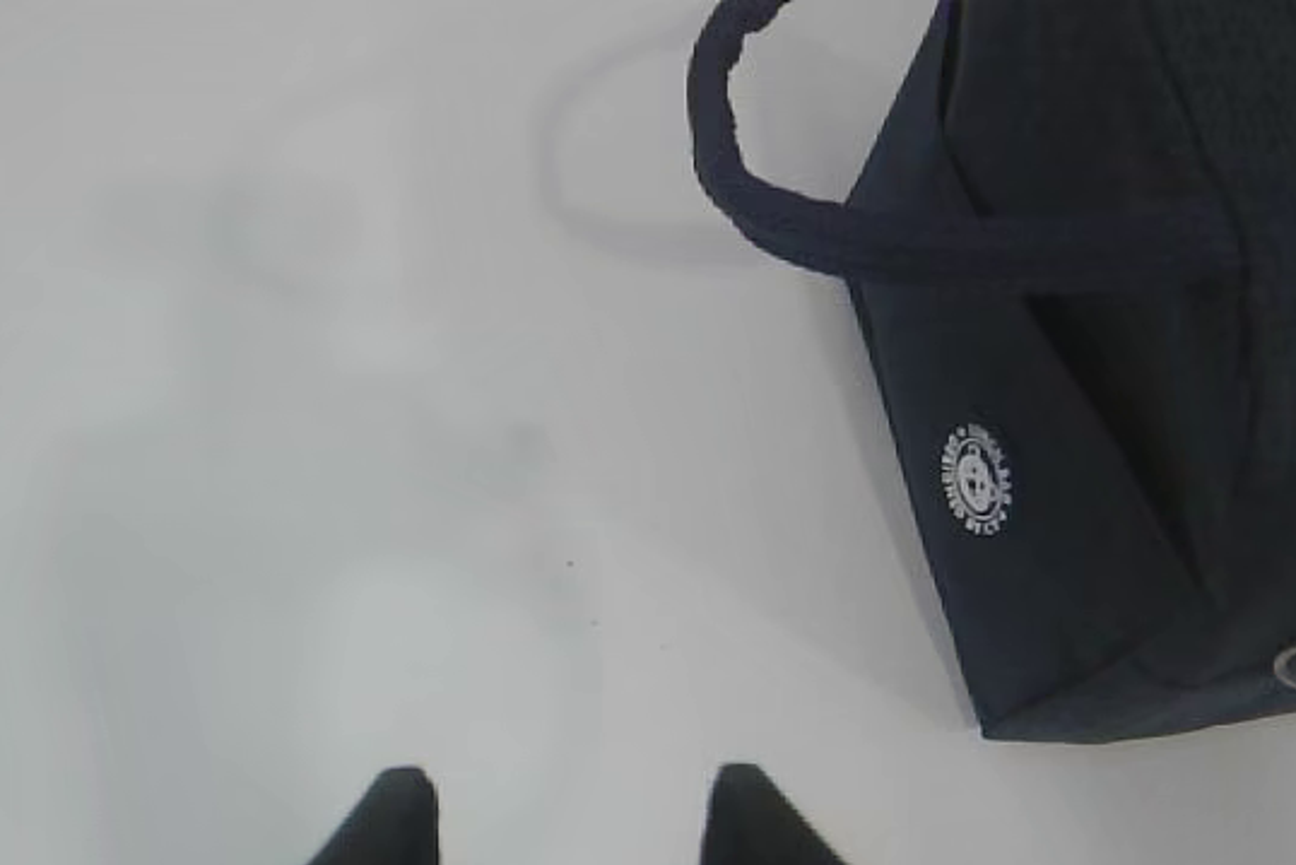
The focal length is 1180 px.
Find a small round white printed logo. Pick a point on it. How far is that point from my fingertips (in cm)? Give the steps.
Where the fingertips would meet: at (566, 851), depth ≈ 12.0 cm
Small round white printed logo: at (974, 475), depth ≈ 36.3 cm
Forward = object depth - fingertip depth = 36.3 - 12.0 = 24.3 cm
Right of the fingertips ≈ 12.9 cm
Down from the fingertips ≈ -5.1 cm
Straight-line distance = √(forward² + right² + down²) = √(24.3² + 12.9² + (-5.1)²) = 28.0 cm
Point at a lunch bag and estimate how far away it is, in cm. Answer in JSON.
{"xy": [1070, 242], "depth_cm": 24.8}
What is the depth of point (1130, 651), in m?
0.310
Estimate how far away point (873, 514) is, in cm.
43.1
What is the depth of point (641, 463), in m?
0.446
